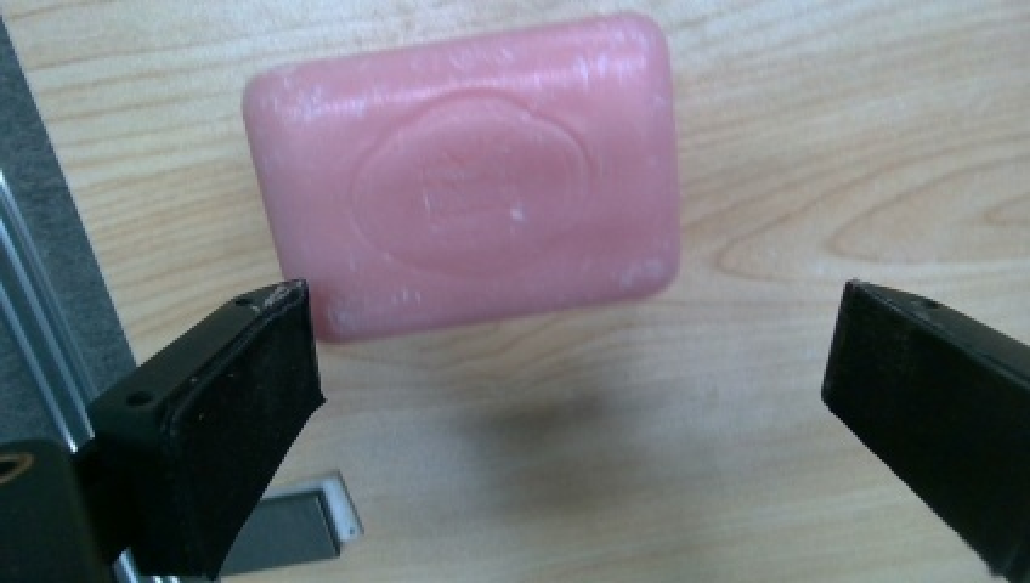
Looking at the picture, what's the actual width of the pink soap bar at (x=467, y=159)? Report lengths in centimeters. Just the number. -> 5.1
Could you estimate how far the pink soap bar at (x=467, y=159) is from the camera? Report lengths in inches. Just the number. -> 3.7
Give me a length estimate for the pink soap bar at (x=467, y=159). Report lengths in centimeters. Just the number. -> 7.7
